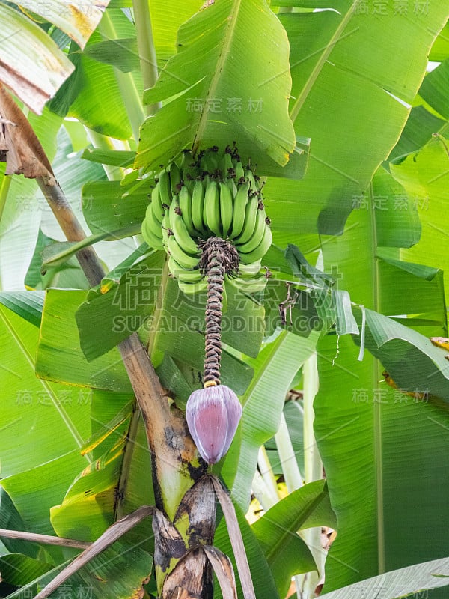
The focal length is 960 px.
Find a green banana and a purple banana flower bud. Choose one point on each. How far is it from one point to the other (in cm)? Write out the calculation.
Green banana: pixel (181, 228), depth: about 268.0 cm
Purple banana flower bud: pixel (213, 420), depth: about 231.2 cm
Offset across the image: about 49.9 cm
Depth offset = 268.0 - 231.2 = 36.8 cm
Straight-line distance = sqrt(offset across the image^2 + depth offset^2) = sqrt(49.9^2 + 36.8^2) = 62.0 cm
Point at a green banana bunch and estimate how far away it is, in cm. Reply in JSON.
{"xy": [209, 216], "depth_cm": 265.8}
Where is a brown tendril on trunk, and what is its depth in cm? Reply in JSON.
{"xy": [215, 275], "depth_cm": 250.7}
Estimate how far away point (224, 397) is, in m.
2.318
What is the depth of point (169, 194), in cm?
284.0
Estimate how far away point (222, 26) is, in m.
2.547
